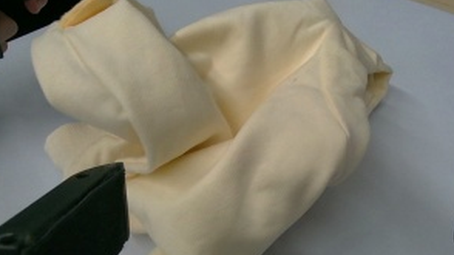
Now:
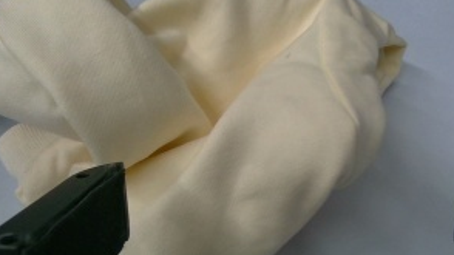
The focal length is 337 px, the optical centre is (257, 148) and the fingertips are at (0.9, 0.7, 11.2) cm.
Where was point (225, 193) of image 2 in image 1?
[245, 184]
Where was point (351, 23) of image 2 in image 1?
[346, 55]
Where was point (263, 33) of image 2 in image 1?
[275, 59]
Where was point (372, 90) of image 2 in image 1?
[361, 109]
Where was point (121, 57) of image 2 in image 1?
[170, 77]
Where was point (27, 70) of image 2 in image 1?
[102, 84]
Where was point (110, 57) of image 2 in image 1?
[162, 77]
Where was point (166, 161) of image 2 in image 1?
[196, 158]
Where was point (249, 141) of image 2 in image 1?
[264, 145]
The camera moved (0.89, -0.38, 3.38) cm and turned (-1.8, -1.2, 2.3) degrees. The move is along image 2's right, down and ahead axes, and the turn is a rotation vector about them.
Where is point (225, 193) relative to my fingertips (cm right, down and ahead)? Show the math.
Same point in image 1: (245, 184)
Lens distortion: small
Corrected for the turn = (245, 184) rotated by (1.8, 1.2, -2.3) degrees = (253, 174)
Disparity in x = 253 - 225 = 28 px
Pixels from centre = 253 - 257 = -4 px
Depth = (focal length × move right - pixels from centre × move ahead) / disparity = (337 × 0.89 - (-4) × 3.38) / 28 = (299.93 - (-13.52)) / 28 = 313.45 / 28 = 11.2 cm
Right of the camera = (x - centre x) × depth / focal length = (225 - 257) × 11.2 / 337 = -1.1 cm
Down from the camera = (y - centre y) × depth / focal length = (193 - 148) × 11.2 / 337 = 1.5 cm
From the fingertips = (right, down, depth) - fingertips = (-1.1, 1.5, 11.2) - (0.9, 0.7, 11.2) = (-2.0, 0.8, 0.0) cm
Is that point where the fingertips would close? yes
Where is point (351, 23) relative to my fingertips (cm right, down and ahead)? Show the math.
Same point in image 1: (346, 55)
Lens distortion: small
Corrected for the turn = (346, 55) rotated by (1.8, 1.2, -2.3) degrees = (350, 39)
Disparity in y = 39 - 23 = 16 px
Pixels from centre = 39 - 148 = -109 px
Depth = (focal length × move down - pixels from centre × move ahead) / disparity = (337 × (-0.38) - (-109) × 3.38) / 16 = (-128.06 - (-368.42)) / 16 = 240.36 / 16 = 15.0 cm
Right of the camera = (x - centre x) × depth / focal length = (351 - 257) × 15.0 / 337 = 4.2 cm
Down from the camera = (y - centre y) × depth / focal length = (23 - 148) × 15.0 / 337 = -5.6 cm
From the fingertips = (right, down, depth) - fingertips = (4.2, -5.6, 15.0) - (0.9, 0.7, 11.2) = (3.3, -6.3, 3.8) cm
Is that point where the fingertips would close? no
